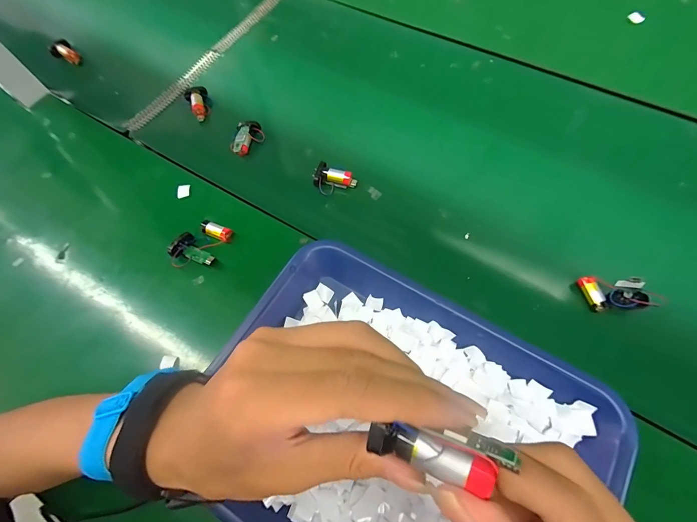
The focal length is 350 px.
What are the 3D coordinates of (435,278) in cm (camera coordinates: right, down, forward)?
(9.6, 2.0, 38.1)

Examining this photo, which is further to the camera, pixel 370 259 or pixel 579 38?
pixel 579 38

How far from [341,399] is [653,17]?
0.741 meters

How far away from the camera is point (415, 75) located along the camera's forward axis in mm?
520

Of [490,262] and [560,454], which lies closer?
[560,454]

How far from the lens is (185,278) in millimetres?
394

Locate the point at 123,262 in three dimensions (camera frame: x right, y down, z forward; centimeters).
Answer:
(-26.2, 0.2, 40.5)

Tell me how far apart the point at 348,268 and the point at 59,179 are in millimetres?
412

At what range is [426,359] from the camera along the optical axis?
33.7 centimetres

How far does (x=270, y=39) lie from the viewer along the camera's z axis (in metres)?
0.572

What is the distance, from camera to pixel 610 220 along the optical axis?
420 millimetres

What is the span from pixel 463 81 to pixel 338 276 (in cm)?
35.9

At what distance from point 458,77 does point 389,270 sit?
0.333m

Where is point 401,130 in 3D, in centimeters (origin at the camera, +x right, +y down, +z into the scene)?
(7.4, -18.2, 48.3)

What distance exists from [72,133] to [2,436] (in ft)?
1.438

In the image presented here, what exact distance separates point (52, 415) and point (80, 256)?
8.62 inches

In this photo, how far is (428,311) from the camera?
34.9 cm

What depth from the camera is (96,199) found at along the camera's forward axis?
44.7cm

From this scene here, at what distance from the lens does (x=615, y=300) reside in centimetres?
35.5

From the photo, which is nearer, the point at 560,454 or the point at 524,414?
the point at 560,454

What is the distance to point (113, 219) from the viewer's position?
0.432 meters

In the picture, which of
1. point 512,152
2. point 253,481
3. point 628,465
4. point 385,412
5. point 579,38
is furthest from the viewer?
point 579,38

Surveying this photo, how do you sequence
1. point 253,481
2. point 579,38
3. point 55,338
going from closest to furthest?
point 253,481 → point 55,338 → point 579,38
